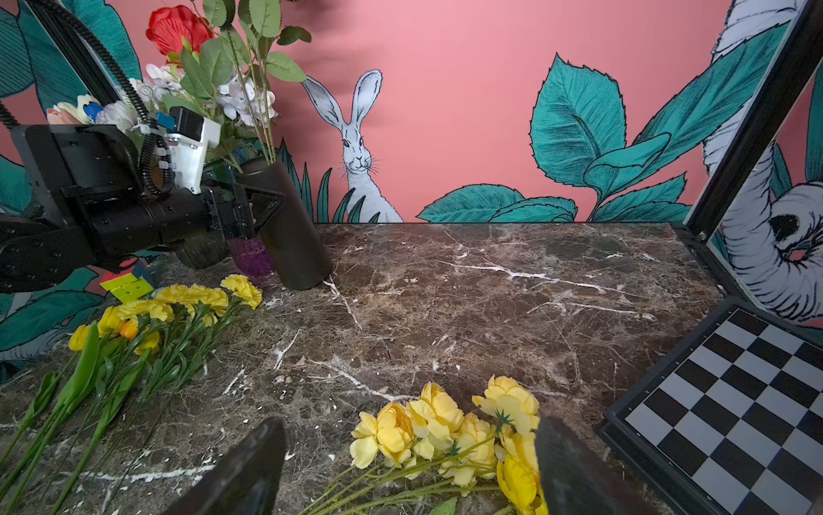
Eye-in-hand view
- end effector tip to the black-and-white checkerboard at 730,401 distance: 37.7 cm
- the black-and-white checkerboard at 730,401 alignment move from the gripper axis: right by 31.7 cm / down by 15.1 cm
